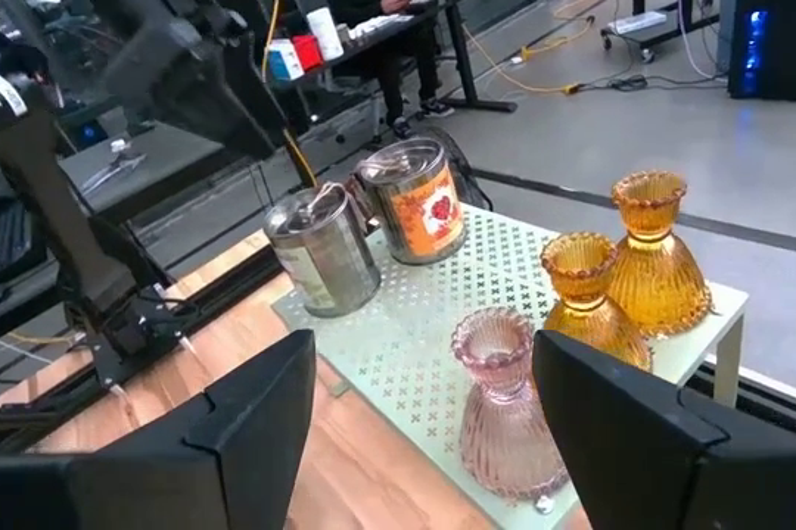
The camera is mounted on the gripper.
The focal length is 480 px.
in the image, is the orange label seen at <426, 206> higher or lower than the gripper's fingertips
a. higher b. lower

a. higher

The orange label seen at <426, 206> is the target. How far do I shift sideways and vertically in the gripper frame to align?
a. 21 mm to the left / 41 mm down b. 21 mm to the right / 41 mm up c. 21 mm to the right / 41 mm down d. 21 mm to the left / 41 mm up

c. 21 mm to the right / 41 mm down

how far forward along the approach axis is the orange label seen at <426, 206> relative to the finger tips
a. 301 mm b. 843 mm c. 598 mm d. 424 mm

a. 301 mm

